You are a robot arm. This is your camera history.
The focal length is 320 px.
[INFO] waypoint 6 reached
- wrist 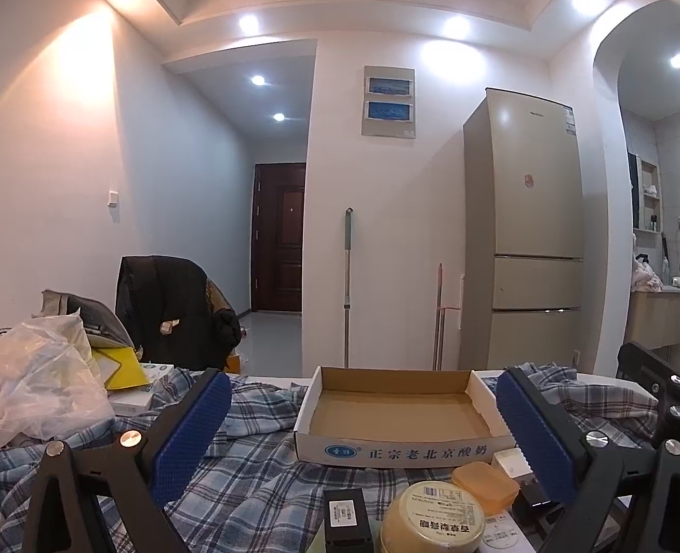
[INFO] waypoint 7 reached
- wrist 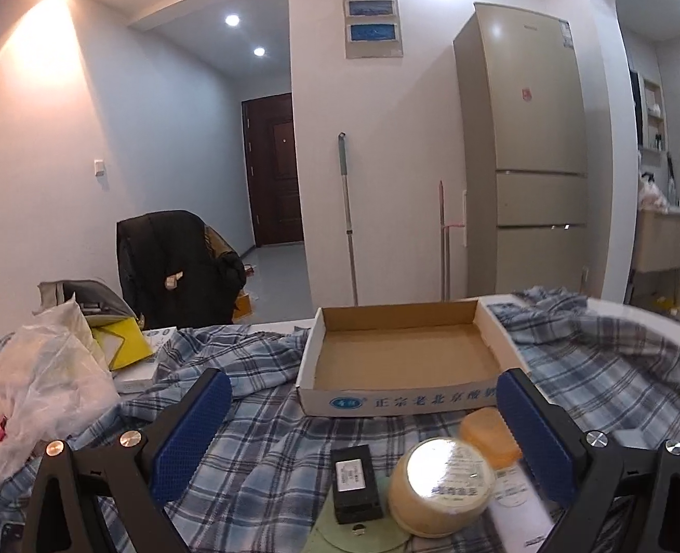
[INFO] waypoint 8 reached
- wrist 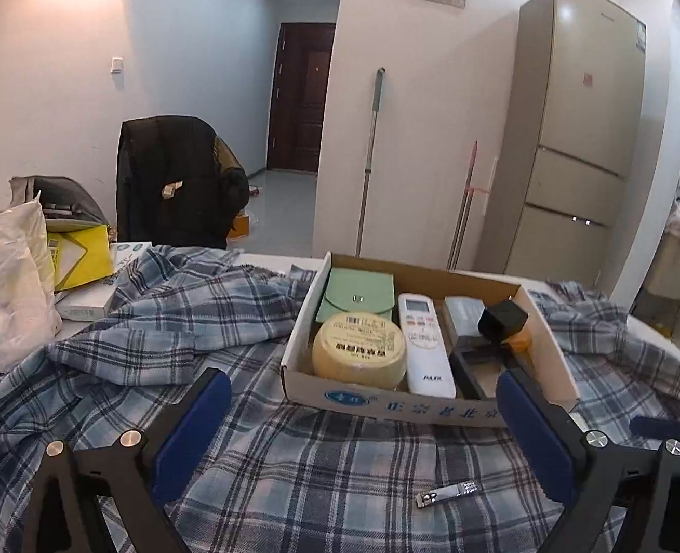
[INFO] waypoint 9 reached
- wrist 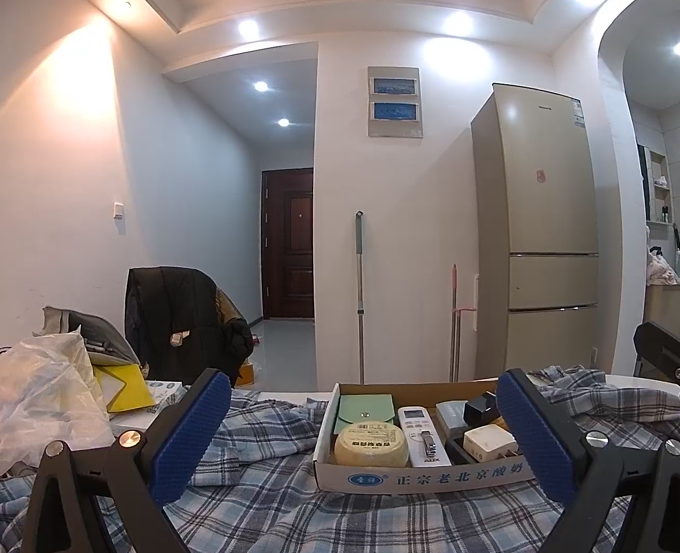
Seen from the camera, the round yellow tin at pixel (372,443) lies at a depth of 0.9 ft.
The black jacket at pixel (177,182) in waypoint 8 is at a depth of 4.0 ft.
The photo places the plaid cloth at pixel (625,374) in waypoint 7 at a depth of 0.9 ft.
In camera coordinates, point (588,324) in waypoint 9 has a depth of 3.9 ft.
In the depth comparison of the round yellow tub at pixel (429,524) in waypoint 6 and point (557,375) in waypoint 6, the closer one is the round yellow tub at pixel (429,524) in waypoint 6.
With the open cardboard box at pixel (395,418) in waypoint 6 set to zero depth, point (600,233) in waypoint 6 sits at 3.1 ft.
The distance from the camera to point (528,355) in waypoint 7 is 1.2 ft.
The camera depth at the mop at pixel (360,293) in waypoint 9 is 5.8 ft.
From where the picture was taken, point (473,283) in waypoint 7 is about 5.5 ft away.
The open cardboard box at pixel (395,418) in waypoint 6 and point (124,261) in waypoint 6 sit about 4.8 ft from each other.
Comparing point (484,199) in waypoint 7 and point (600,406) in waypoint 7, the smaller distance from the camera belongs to point (600,406) in waypoint 7.
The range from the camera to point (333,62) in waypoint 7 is 4.9 ft.
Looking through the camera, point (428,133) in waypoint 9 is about 5.6 ft away.
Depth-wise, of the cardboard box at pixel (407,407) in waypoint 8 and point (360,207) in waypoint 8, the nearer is the cardboard box at pixel (407,407) in waypoint 8.
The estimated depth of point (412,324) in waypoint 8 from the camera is 1.0 ft.
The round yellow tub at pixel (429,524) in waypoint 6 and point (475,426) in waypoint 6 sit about 0.8 ft from each other.
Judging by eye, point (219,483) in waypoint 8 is 0.5 ft from the camera.
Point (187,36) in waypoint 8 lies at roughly 5.7 ft from the camera.
